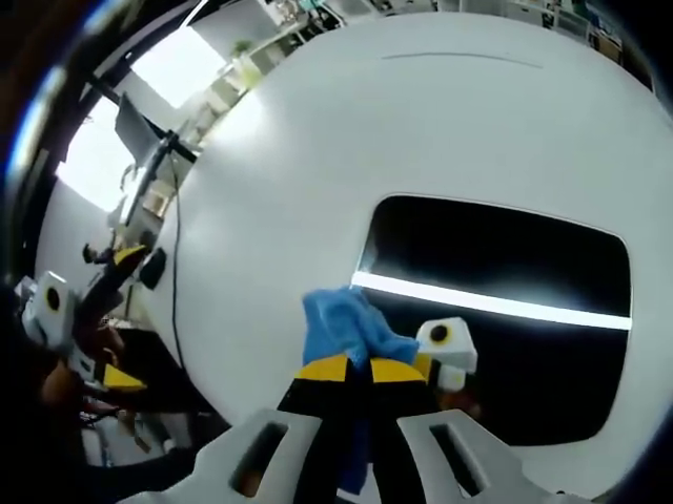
Question: I want to know how far the spot at pixel (452, 180) is from the camera.
Answer: about 15.5 cm

Question: Could you check which is nearer to the camera, the spot at pixel (228, 170) or the spot at pixel (302, 345)?
Answer: the spot at pixel (302, 345)

Question: does the camera sit more than 40 cm from the spot at pixel (276, 301)
Write 1 for yes and 0 for no.
Answer: 0

Question: So how far away from us is the spot at pixel (200, 390) in this picture?
Answer: about 18.7 cm

Question: How far away from the viewer does the spot at pixel (265, 85) sit?
Answer: about 46.4 cm

Question: The spot at pixel (203, 104) from the spot at pixel (200, 390), distance?
Answer: about 499.0 cm

Question: What is the distance between the camera and the spot at pixel (203, 104)?
Answer: about 290.1 cm

